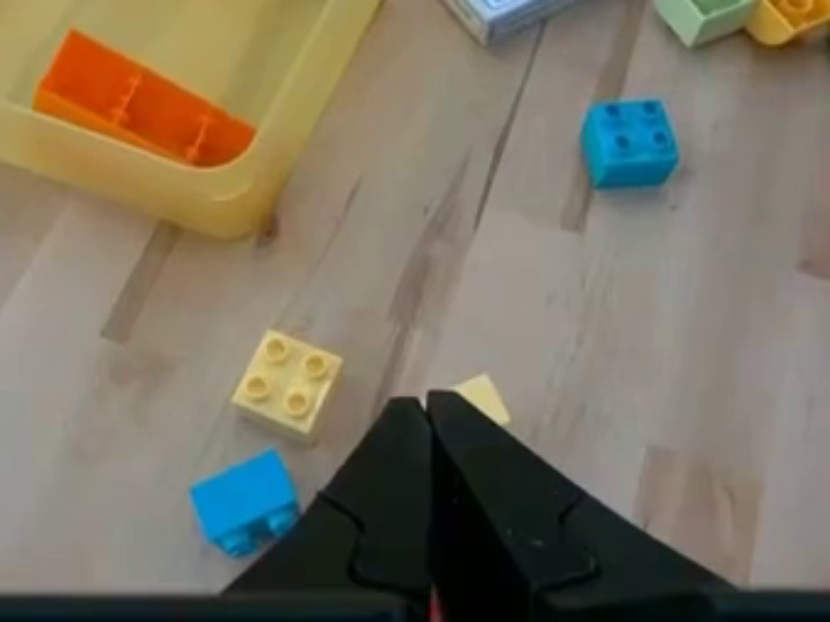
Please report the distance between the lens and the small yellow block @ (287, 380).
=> ~0.295 metres
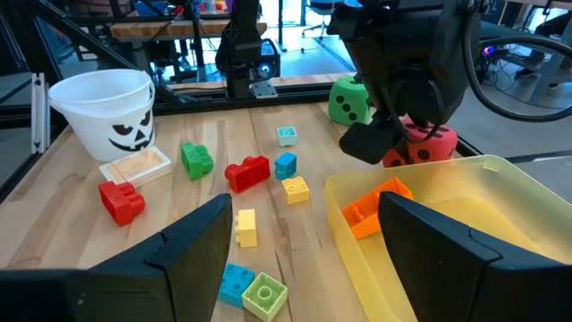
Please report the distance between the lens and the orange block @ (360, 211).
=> ~0.355 metres
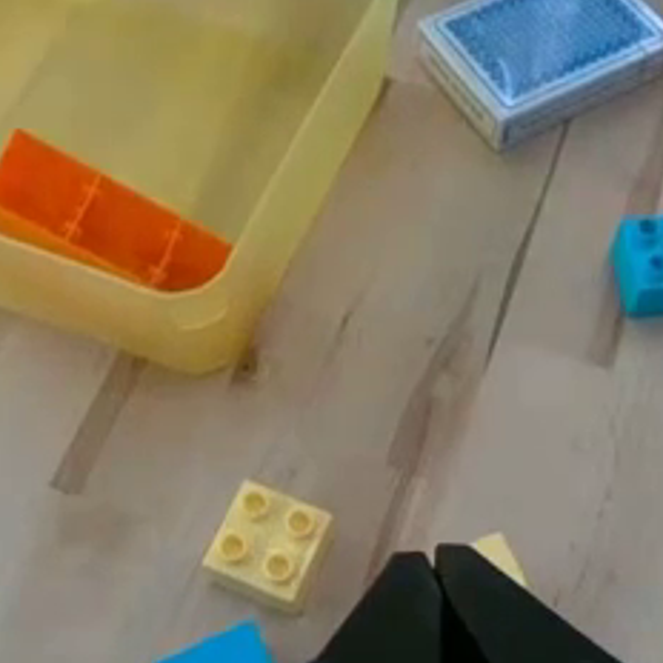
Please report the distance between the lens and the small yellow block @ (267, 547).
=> ~0.294 metres
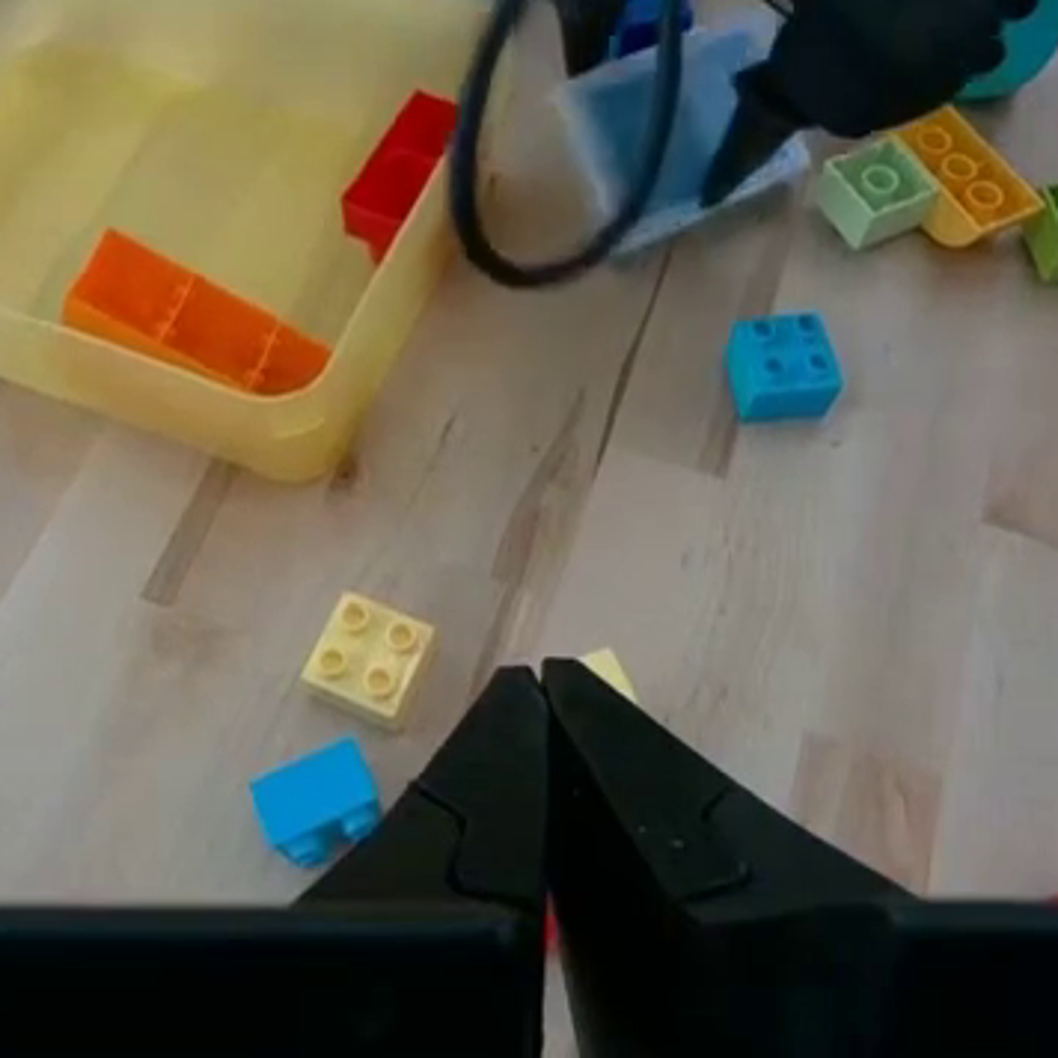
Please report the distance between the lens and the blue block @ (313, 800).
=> ~0.264 metres
